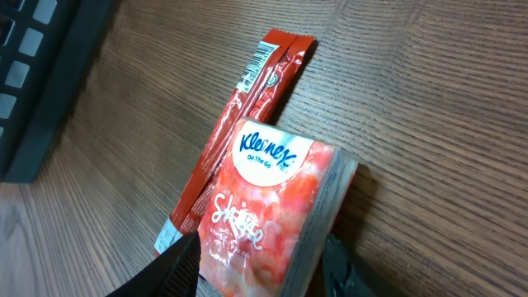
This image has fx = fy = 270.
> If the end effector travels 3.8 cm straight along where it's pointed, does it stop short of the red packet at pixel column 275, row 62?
yes
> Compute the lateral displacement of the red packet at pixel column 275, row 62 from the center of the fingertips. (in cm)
right by 0.8 cm
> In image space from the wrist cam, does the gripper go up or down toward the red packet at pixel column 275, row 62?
up
